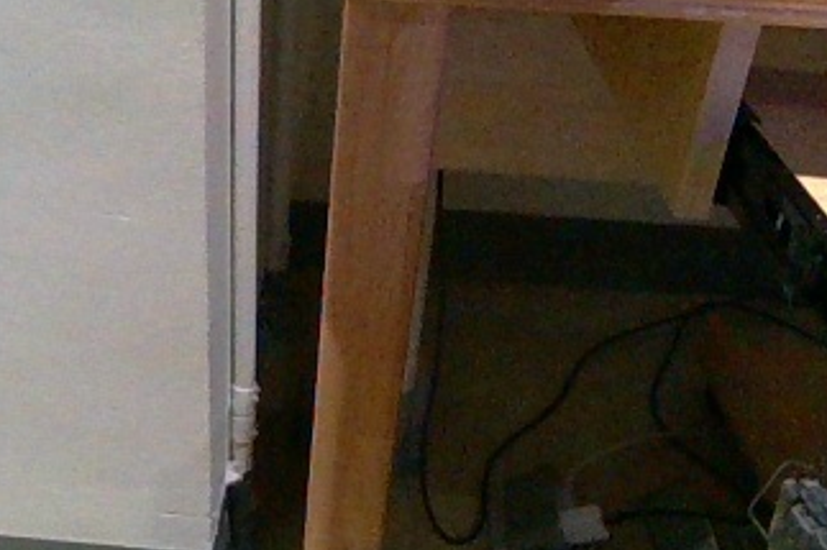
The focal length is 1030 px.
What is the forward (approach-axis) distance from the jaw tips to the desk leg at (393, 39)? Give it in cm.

Around 28.7 centimetres.

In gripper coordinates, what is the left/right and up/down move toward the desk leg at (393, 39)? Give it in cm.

3.4 centimetres to the right and 3.5 centimetres down.

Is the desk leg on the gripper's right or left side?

Right.

